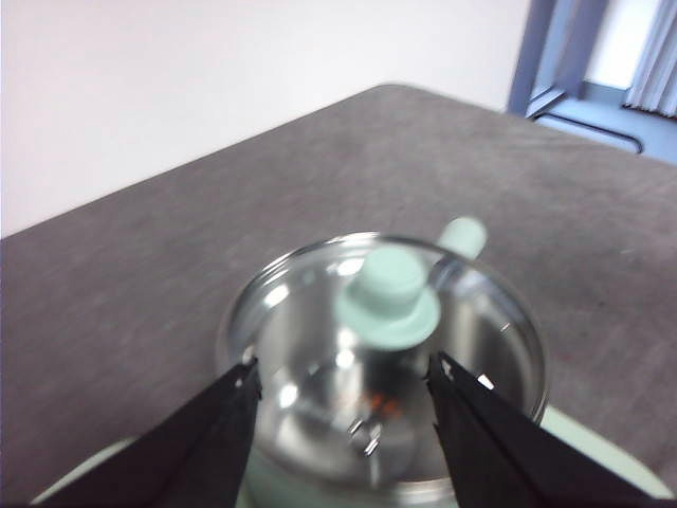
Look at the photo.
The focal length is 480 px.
(1) As seen in the photo, which lies farther from the camera: the spot at pixel (204, 242) or the spot at pixel (525, 440)? Reply in plain English.
Solution: The farther one is the spot at pixel (204, 242).
(2) Would the spot at pixel (129, 17) be farther from the viewpoint than the spot at pixel (541, 367)? Write 1 for yes and 0 for no.
Solution: 1
(3) Which is more close to camera, the spot at pixel (604, 161) or the spot at pixel (181, 52)? Reply in plain English.
Solution: The spot at pixel (181, 52) is closer.
